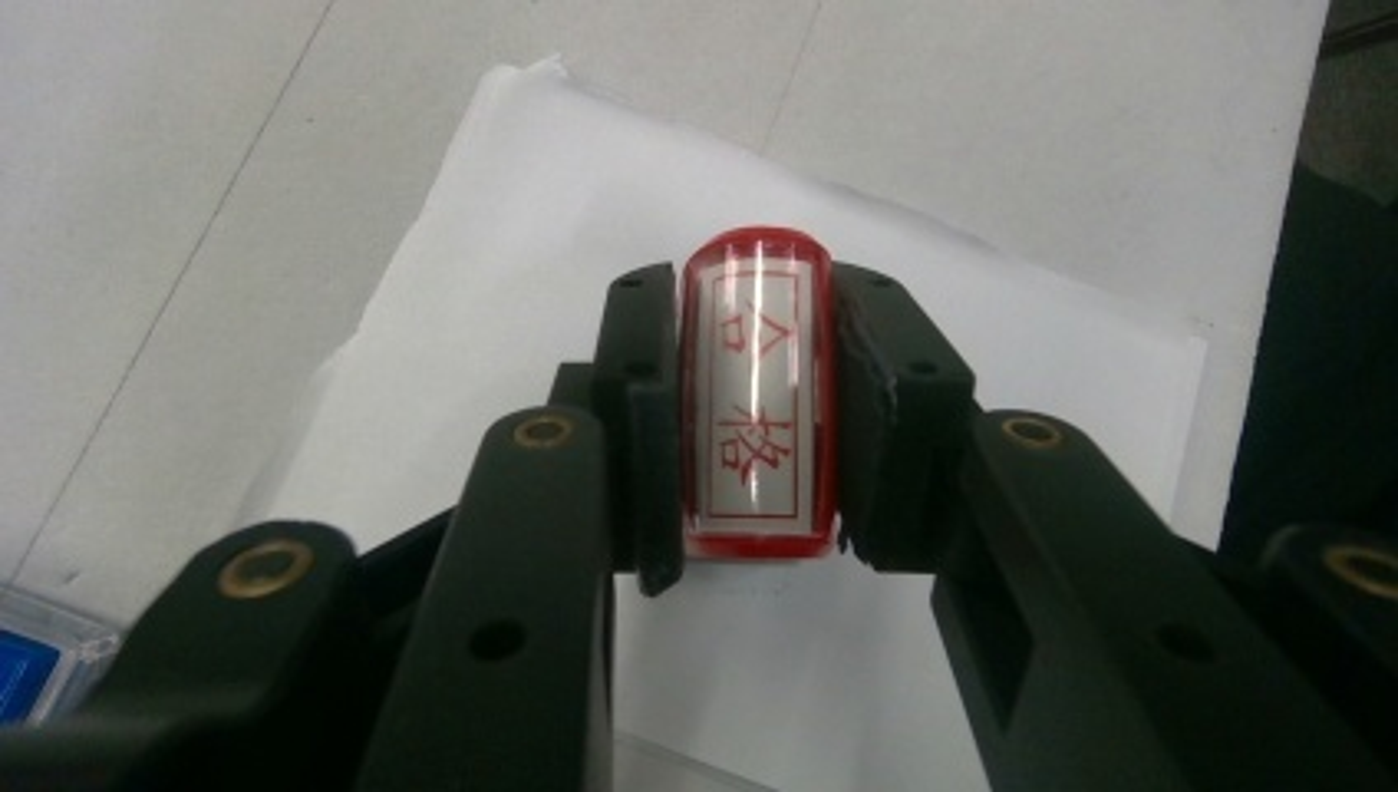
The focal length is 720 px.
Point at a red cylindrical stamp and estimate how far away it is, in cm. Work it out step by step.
Location: (759, 311)
Edges: (759, 229), (759, 556)
Size in pixels = 556 - 229 = 327 px
Actual size ≈ 4.8 cm
Depth = focal length × actual size / size in pixels = 720 × 4.8 / 327 = 10.6 cm
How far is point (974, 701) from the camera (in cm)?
7.6
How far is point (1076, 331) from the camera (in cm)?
13.9
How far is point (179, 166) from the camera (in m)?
0.133
